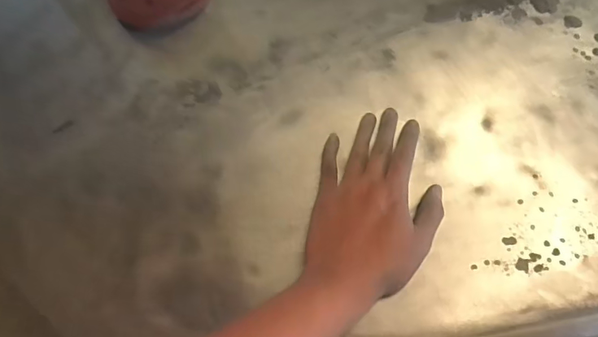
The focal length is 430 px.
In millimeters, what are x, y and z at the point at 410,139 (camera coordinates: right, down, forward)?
(111, -29, 426)

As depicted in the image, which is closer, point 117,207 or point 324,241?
point 324,241

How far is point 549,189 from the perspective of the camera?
411 mm

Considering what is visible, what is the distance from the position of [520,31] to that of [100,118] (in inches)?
19.04

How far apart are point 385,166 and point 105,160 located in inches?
11.87

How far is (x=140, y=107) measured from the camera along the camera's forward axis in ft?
1.590

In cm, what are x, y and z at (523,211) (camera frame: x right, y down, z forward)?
(21.4, 4.1, 40.5)

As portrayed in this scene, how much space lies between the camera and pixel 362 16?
0.502 meters

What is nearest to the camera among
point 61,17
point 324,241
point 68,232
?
point 324,241

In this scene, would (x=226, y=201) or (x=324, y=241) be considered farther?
(x=226, y=201)

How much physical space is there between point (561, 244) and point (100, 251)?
45.2cm

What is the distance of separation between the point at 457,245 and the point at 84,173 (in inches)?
15.62

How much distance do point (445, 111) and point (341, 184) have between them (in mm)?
142

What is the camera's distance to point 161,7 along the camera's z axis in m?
0.501

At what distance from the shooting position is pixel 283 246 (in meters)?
0.423

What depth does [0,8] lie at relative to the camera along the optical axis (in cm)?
57.2

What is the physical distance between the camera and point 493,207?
41.0cm

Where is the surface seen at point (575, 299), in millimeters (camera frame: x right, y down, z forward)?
(238, 113, 364)

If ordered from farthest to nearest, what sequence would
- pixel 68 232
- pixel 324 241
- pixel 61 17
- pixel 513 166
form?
pixel 61 17, pixel 68 232, pixel 513 166, pixel 324 241

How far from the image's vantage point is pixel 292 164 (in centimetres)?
44.3

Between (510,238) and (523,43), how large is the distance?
0.747 ft

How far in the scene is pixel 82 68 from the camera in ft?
1.693

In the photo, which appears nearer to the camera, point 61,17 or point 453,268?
point 453,268
